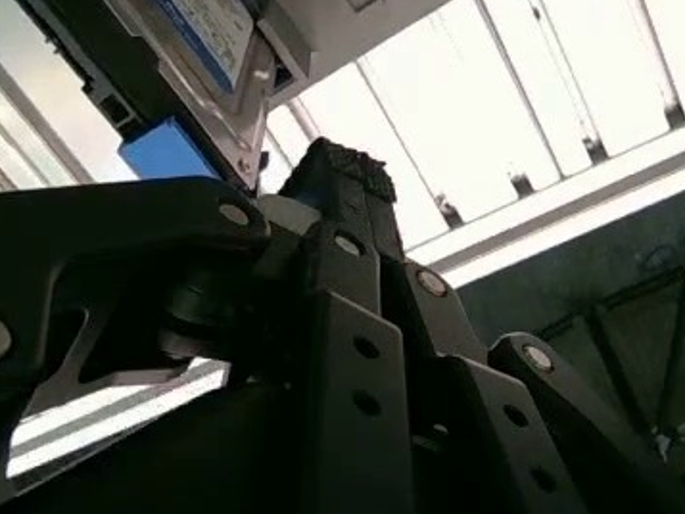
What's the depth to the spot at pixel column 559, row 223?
0.415 meters

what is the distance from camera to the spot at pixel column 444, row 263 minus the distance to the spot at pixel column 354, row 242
0.304 meters

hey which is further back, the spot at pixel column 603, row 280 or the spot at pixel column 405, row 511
the spot at pixel column 603, row 280

